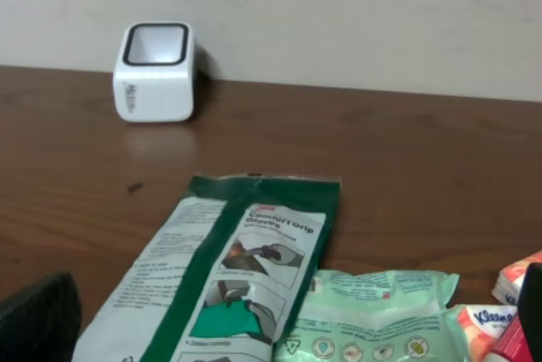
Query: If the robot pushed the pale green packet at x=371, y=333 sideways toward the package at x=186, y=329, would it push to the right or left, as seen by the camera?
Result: Left.
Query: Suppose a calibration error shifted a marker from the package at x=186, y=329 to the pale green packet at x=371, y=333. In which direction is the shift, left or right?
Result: Right.
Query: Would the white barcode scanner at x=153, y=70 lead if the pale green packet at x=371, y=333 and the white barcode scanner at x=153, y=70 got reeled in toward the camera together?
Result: No.
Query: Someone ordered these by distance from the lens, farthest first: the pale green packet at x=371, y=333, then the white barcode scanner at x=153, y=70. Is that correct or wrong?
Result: Wrong.
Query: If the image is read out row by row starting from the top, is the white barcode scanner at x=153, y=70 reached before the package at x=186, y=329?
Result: Yes.
